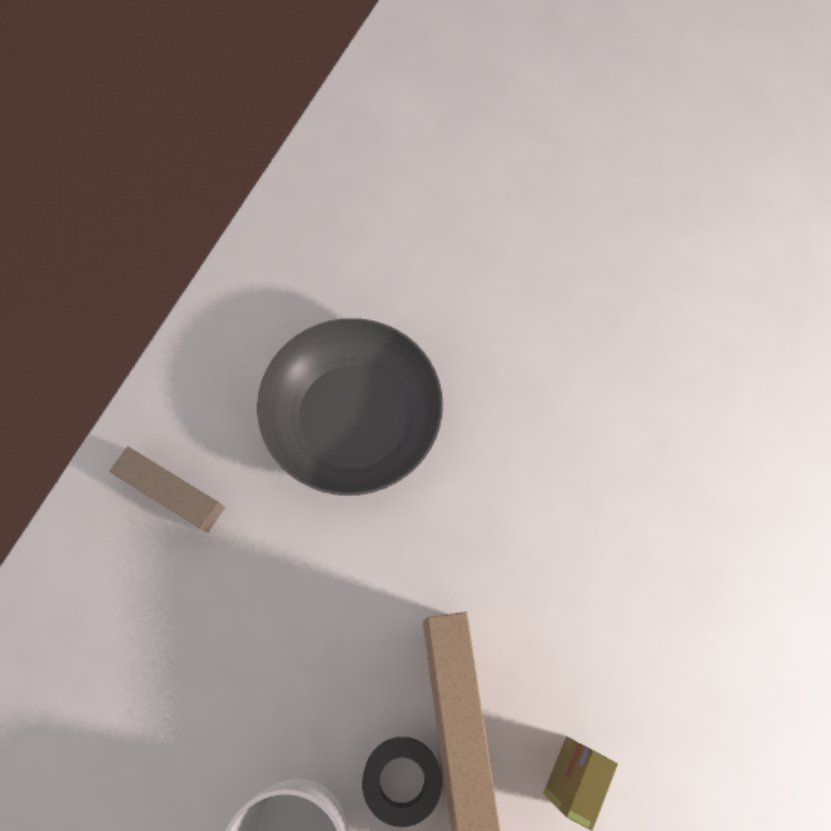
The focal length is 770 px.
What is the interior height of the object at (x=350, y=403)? 3.2cm
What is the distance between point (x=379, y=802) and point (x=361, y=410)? 28.6cm
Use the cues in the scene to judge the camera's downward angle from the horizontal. 73 degrees
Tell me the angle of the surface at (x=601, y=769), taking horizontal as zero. 0 degrees
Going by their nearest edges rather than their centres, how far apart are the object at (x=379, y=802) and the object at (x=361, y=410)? 17.4cm
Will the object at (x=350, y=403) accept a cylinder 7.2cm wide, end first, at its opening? Yes
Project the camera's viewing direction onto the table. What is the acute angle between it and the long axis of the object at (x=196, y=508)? 63 degrees
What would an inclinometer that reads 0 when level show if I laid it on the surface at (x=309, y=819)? 0 degrees
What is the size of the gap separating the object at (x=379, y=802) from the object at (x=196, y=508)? 20.3cm
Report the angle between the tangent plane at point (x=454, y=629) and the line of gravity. 90 degrees
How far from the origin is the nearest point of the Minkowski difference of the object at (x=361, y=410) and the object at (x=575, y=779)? 21.8cm
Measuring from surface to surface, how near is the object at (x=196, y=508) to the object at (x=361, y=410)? 5.3cm
